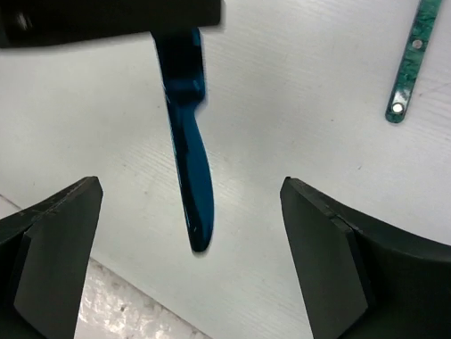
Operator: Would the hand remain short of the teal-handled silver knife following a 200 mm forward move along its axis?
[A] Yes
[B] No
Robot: B
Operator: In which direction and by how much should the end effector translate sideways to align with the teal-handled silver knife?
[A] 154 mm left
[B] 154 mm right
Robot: B
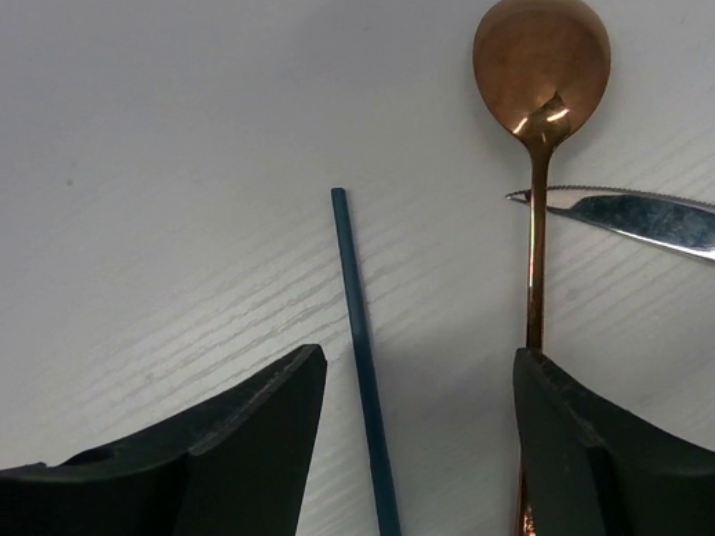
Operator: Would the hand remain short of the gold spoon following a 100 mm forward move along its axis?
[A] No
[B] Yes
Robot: A
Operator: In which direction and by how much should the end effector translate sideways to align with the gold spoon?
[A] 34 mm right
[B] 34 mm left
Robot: A
